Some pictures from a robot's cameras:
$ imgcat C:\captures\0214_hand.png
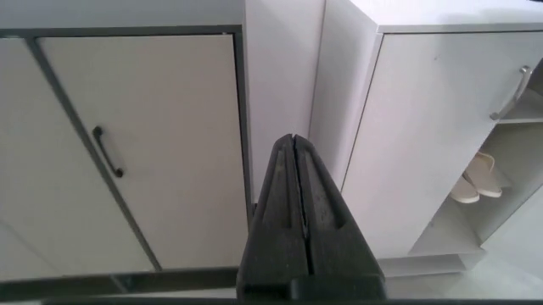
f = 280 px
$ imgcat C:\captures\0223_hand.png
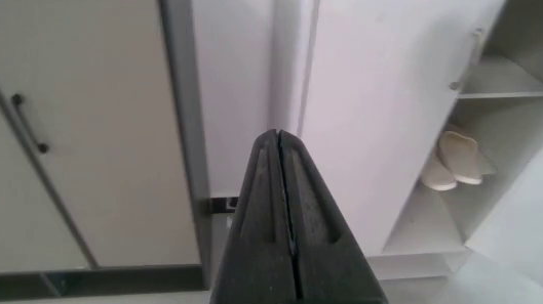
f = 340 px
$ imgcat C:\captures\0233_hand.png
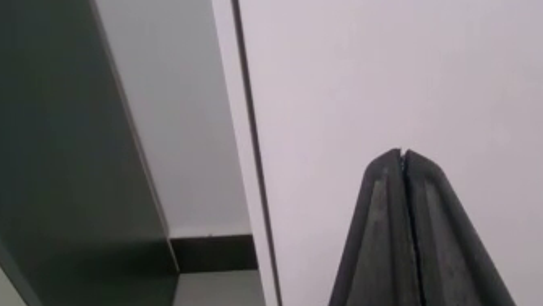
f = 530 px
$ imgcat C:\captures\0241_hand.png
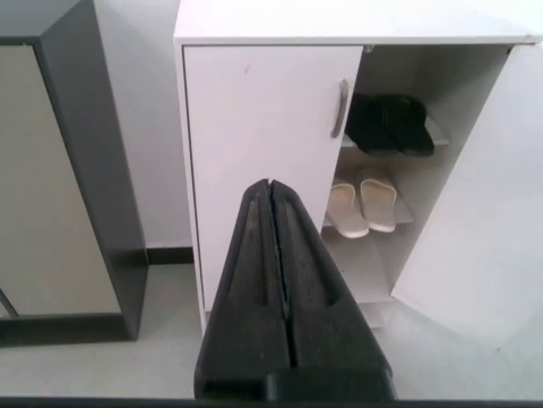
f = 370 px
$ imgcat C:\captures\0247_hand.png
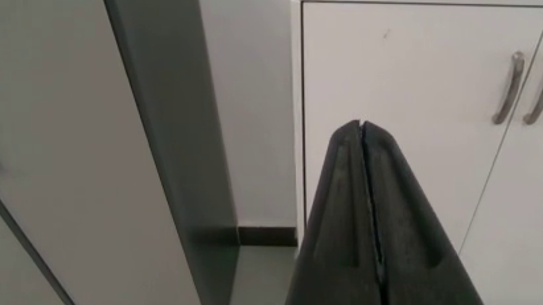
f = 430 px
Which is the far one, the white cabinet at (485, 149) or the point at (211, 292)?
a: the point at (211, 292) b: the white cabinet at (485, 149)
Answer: a
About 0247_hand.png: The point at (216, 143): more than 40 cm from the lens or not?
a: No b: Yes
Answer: b
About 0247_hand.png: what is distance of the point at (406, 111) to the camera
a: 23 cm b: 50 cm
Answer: b
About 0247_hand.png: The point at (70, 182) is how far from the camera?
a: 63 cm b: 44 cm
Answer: a
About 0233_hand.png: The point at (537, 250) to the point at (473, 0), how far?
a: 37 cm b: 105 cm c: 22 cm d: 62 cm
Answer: c
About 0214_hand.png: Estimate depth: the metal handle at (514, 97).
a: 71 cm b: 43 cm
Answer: b
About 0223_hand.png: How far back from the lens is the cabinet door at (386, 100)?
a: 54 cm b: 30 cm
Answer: a
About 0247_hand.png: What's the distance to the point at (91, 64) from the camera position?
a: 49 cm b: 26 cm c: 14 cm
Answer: a
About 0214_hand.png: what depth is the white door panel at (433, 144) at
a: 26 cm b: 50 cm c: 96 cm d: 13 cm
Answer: b
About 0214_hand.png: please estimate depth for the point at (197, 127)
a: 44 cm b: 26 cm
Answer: a
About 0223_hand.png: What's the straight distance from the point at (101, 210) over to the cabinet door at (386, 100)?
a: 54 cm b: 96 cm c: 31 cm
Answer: a
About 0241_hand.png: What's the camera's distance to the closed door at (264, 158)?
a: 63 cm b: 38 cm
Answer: a
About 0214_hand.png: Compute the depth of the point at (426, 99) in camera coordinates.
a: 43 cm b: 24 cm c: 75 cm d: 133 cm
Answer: a
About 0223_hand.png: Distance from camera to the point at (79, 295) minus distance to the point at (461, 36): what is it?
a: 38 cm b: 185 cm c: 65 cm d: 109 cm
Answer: a
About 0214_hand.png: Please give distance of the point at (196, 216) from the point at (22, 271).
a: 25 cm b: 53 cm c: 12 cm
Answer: b
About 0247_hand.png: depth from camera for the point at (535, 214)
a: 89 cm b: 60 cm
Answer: b
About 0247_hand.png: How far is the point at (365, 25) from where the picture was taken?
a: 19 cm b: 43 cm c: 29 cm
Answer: b
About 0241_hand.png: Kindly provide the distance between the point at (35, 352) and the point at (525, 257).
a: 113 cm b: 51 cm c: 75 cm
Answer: a
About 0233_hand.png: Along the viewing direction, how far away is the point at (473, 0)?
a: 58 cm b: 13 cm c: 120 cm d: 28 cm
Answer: d
